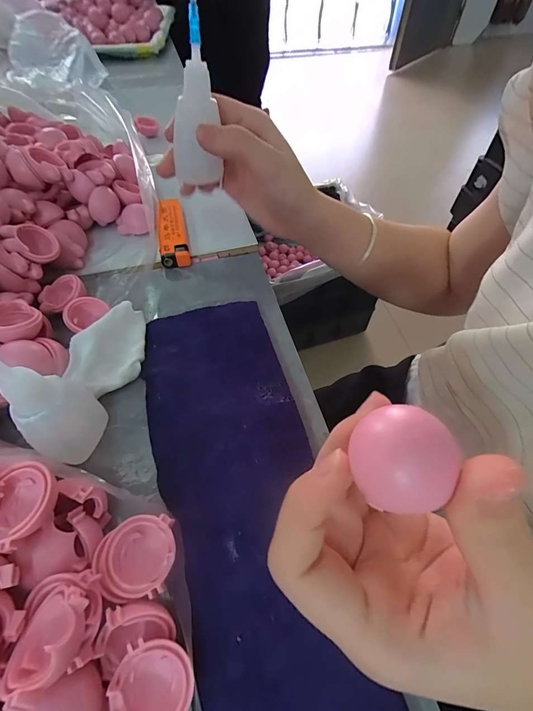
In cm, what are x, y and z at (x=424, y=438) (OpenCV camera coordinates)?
(4.2, 2.2, 8.8)

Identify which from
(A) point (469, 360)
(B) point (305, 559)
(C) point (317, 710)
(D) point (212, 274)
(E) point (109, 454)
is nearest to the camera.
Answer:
(B) point (305, 559)

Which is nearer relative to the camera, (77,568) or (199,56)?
(77,568)

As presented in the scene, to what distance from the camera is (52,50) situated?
44.7 centimetres

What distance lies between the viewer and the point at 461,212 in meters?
1.421

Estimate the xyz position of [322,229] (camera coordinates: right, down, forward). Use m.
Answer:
(0.048, -0.109, 0.287)

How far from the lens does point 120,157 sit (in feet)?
0.984

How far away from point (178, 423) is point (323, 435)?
85 mm

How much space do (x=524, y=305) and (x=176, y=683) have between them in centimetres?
25.2

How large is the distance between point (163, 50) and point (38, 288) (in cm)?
65.3

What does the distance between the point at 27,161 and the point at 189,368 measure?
7.85 inches

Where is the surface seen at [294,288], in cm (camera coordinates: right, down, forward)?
(7.4, -17.8, 87.2)

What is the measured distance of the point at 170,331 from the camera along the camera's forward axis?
0.230 metres

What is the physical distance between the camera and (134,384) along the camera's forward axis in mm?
210

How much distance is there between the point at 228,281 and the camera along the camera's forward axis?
10.61 inches

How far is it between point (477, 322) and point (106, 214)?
0.306 meters

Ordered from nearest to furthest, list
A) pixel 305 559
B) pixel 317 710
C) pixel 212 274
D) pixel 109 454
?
pixel 305 559, pixel 317 710, pixel 109 454, pixel 212 274

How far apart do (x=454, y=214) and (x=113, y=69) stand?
54.88 inches

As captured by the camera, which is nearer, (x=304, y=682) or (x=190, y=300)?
(x=304, y=682)

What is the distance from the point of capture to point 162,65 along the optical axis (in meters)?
0.620

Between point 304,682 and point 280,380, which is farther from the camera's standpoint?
point 280,380

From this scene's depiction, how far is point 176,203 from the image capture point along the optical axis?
305 mm

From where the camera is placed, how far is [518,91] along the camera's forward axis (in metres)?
0.215
